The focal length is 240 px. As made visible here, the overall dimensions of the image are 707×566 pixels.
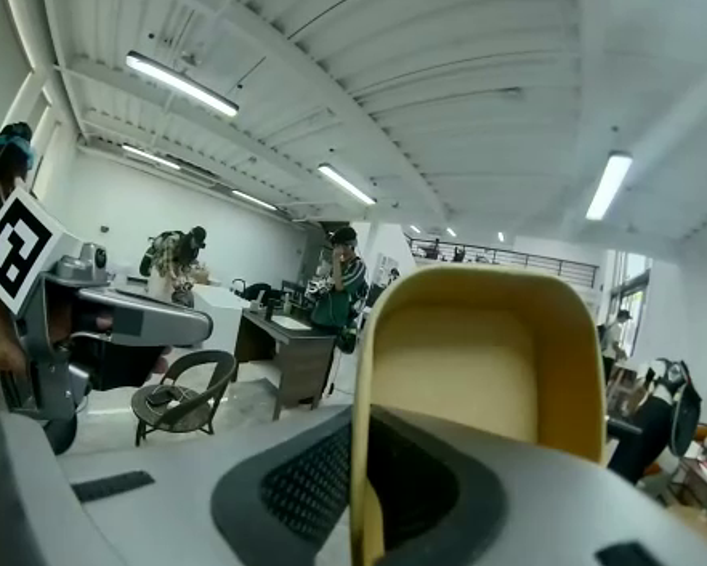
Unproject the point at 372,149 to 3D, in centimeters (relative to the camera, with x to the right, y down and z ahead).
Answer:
(21.5, -159.6, 270.0)

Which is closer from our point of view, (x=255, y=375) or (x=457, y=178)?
(x=255, y=375)

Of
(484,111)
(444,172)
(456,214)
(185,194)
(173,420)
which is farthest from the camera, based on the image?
(185,194)

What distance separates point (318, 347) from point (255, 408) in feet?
2.471

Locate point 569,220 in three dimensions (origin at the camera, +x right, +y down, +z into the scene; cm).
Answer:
(279.6, -84.9, 243.9)

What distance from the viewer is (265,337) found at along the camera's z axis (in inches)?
88.22

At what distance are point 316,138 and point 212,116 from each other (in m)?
1.385

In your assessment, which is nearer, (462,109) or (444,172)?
(462,109)

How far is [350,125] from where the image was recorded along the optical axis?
2136 millimetres

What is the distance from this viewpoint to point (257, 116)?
2.462 metres

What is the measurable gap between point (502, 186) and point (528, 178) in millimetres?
383

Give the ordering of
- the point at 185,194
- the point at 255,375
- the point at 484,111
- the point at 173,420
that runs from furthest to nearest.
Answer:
the point at 185,194 → the point at 255,375 → the point at 484,111 → the point at 173,420

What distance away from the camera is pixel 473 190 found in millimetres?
2867

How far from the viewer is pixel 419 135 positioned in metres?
2.186

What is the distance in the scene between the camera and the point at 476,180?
2.615m

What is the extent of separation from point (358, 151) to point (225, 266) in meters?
4.053

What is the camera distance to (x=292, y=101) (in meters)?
2.113

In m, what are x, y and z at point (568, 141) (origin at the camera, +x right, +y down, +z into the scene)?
(1.768, -1.210, 1.434)

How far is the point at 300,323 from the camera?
2078 mm

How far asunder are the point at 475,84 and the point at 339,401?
2947 millimetres

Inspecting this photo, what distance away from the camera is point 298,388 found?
1735 millimetres

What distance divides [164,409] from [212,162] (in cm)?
466.0

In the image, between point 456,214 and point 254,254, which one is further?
point 254,254
